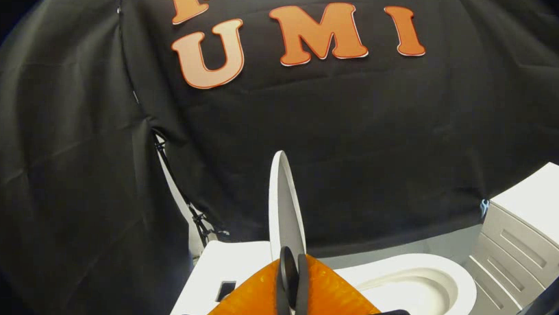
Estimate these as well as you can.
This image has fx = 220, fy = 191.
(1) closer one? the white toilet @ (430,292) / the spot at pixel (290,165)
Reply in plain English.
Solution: Between the spot at pixel (290,165) and the white toilet @ (430,292), the nearer to the camera turns out to be the white toilet @ (430,292).
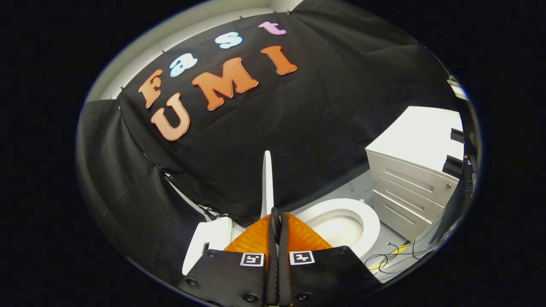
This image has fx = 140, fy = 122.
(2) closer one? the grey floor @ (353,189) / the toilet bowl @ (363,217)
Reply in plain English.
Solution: Between the toilet bowl @ (363,217) and the grey floor @ (353,189), the nearer to the camera turns out to be the toilet bowl.
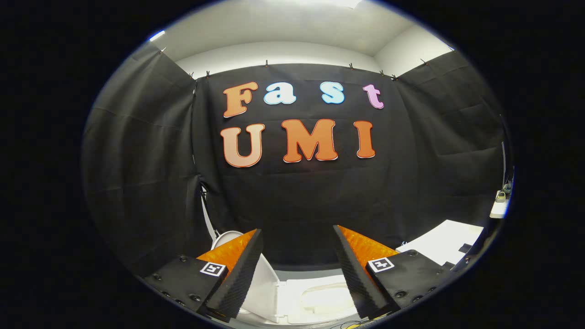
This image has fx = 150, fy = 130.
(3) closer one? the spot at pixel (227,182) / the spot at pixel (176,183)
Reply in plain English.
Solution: Between the spot at pixel (176,183) and the spot at pixel (227,182), the nearer to the camera turns out to be the spot at pixel (176,183).
